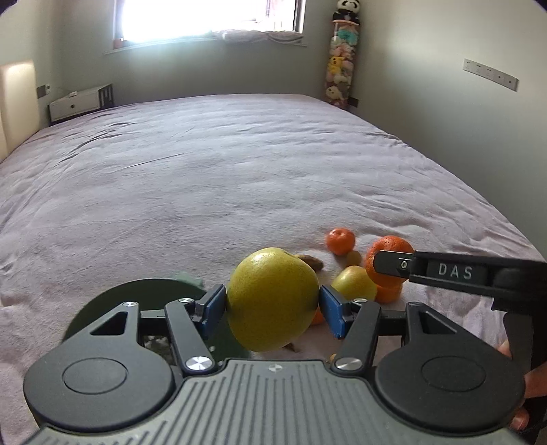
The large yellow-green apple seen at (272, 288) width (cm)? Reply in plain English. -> The width across the large yellow-green apple seen at (272, 288) works out to 5.0 cm.
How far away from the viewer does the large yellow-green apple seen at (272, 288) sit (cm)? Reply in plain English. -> From the viewpoint of this photo, the large yellow-green apple seen at (272, 288) is 12.9 cm away.
